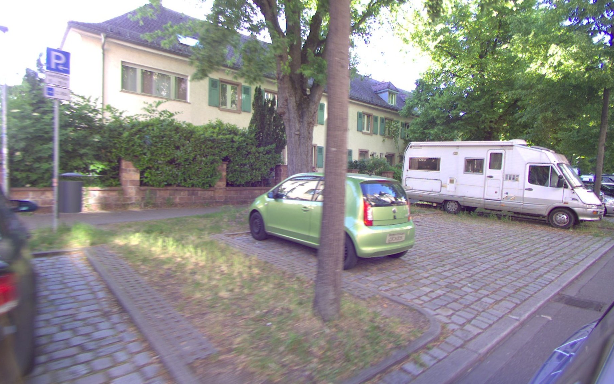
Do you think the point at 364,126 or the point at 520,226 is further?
the point at 364,126

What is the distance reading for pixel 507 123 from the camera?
776 inches

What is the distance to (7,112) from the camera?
8.32 meters

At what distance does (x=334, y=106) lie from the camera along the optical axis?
289cm

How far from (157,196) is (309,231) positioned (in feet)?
24.6

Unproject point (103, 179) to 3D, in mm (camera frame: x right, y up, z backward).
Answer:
(-6753, 388, -10825)

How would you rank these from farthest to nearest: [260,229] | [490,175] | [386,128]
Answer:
1. [386,128]
2. [490,175]
3. [260,229]

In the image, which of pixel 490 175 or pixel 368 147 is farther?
pixel 368 147

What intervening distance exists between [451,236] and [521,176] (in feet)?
18.7

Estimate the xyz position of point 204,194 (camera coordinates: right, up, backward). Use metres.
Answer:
(-3.83, -0.07, -12.26)

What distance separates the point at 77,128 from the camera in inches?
382

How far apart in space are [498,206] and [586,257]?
5.81 m

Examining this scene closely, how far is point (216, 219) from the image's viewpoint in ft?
27.4

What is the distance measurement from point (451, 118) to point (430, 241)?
1544 cm

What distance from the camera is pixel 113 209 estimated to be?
10.1 metres

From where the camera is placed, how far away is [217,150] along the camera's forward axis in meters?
12.4

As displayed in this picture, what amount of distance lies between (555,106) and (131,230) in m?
15.5

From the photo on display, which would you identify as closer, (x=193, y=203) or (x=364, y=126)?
(x=193, y=203)

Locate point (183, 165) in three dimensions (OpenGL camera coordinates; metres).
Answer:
(-4.39, 0.91, -11.62)

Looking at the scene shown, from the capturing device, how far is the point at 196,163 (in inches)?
470

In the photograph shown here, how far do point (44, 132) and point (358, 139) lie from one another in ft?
62.4

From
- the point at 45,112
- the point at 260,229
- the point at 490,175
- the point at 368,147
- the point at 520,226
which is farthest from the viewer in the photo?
the point at 368,147

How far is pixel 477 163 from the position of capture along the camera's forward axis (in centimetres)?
1458
